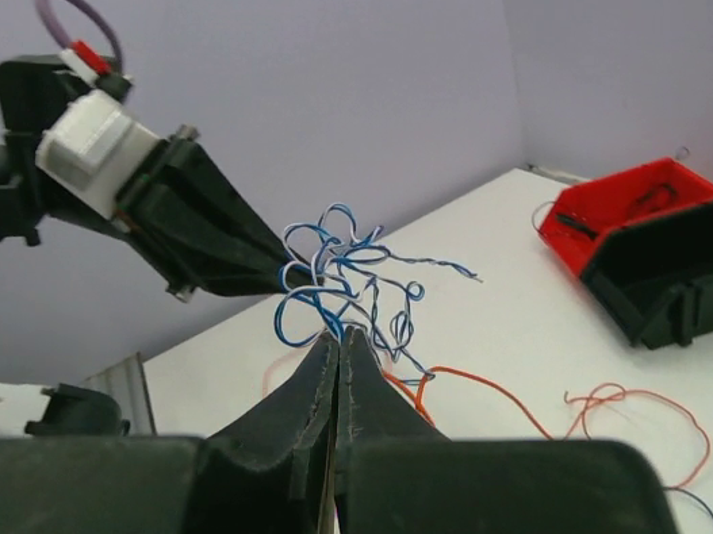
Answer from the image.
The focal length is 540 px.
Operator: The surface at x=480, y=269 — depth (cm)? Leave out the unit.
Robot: 72.4
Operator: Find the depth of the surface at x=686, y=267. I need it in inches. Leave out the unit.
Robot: 23.5
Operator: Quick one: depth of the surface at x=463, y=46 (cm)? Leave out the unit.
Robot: 83.9
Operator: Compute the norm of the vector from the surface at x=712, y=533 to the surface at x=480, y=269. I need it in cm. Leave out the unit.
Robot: 40.7
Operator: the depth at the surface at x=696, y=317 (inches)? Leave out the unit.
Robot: 19.3
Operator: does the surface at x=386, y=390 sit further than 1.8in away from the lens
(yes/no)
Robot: yes
